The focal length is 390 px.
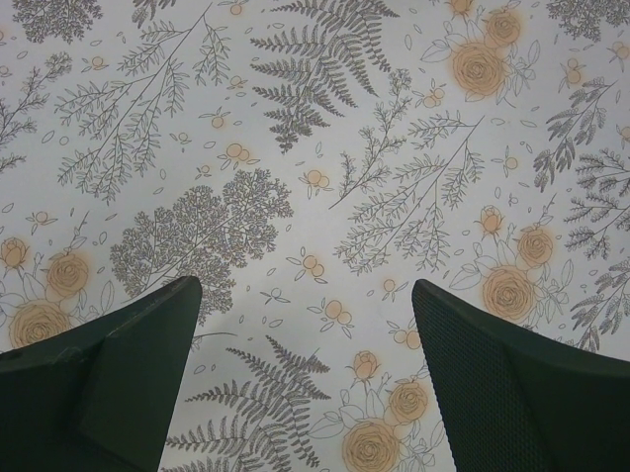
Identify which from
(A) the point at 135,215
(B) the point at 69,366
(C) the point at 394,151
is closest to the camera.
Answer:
(B) the point at 69,366

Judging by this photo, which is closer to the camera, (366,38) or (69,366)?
(69,366)

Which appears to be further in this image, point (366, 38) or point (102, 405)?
point (366, 38)

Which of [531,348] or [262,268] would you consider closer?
[531,348]

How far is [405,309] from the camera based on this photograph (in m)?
0.275

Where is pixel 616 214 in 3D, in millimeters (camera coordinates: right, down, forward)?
(230, -17, 297)

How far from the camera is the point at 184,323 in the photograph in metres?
0.133

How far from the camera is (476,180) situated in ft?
0.949

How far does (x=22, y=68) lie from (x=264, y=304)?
239 mm

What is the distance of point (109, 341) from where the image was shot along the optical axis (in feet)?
0.275

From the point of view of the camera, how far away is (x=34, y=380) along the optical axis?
6.0 cm

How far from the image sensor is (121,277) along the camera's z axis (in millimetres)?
260

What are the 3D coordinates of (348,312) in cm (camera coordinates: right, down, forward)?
(2.3, 5.3, 27.1)

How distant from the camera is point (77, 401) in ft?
0.235

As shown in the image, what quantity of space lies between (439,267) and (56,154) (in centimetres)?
28.1

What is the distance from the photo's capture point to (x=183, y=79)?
278 millimetres

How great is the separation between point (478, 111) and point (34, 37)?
32.9 centimetres

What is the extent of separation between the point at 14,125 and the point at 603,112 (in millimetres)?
437

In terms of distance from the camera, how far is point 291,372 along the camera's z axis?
0.263m

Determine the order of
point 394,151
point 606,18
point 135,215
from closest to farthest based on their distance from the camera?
point 135,215, point 394,151, point 606,18

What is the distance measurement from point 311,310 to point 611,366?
210mm

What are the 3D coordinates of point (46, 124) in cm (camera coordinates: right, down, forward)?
(-18.8, -7.8, 26.6)

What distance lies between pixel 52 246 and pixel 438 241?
10.59 inches
